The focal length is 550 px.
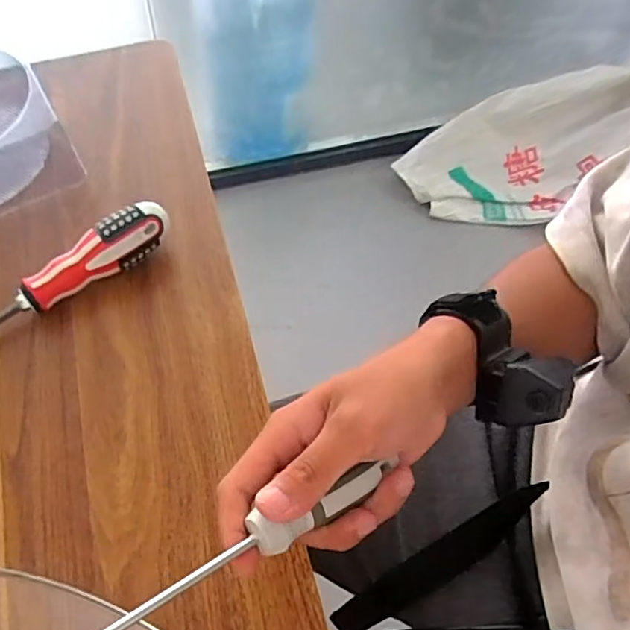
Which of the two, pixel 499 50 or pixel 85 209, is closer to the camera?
pixel 85 209

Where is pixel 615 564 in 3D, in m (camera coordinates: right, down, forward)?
(0.172, 0.147, 0.318)

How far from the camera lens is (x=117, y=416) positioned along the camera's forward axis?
334 mm

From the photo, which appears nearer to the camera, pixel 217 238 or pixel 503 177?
pixel 217 238

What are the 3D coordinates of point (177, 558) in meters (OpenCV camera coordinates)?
(-0.078, 0.137, 0.281)

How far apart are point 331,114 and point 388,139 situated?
19.6cm

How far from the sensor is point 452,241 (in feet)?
4.812

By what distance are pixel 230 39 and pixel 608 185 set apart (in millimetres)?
1002

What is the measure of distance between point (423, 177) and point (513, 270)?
3.704 feet

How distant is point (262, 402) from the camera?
34.9cm

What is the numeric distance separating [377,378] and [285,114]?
4.226 ft

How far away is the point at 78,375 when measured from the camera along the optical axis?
0.352 meters

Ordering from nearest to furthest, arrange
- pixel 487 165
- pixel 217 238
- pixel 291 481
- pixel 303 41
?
pixel 291 481, pixel 217 238, pixel 303 41, pixel 487 165

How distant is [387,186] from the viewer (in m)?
1.541

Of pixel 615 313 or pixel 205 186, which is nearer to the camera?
pixel 615 313

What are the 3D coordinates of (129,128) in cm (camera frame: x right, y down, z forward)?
(-16.9, -15.8, 51.3)

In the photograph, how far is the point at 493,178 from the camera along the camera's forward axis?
5.105 feet

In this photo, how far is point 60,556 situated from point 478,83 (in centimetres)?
160.0

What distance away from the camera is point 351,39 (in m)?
1.371

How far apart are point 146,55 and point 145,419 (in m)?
0.392

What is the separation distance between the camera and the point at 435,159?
1.509m

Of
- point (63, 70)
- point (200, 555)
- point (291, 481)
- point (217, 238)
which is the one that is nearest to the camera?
point (291, 481)

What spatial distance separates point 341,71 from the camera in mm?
1424
